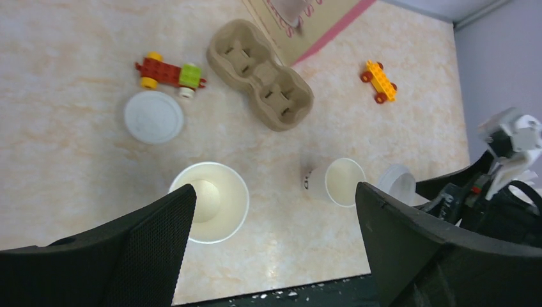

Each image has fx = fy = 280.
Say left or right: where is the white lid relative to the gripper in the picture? left
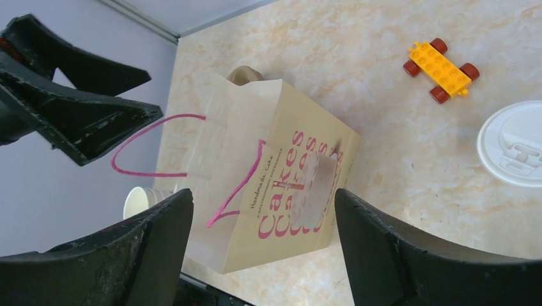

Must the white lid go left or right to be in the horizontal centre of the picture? left
